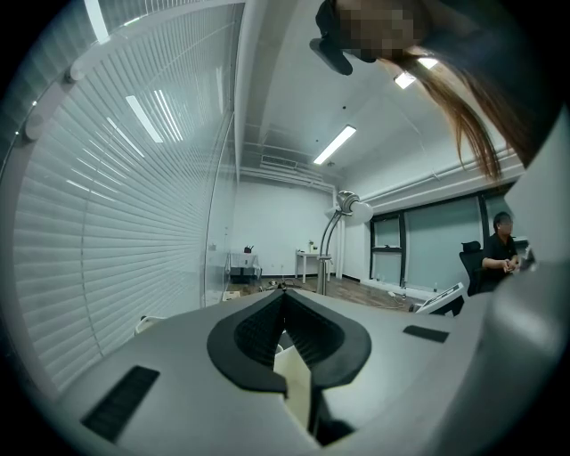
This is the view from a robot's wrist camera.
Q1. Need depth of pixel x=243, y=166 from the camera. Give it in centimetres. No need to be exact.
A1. 313

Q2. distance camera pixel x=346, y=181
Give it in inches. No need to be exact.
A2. 148

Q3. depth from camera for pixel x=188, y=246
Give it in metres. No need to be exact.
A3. 0.68

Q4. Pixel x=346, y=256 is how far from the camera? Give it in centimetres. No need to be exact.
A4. 370

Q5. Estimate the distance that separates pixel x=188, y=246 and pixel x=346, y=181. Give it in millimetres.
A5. 4201

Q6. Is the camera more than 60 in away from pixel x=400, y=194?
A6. Yes.

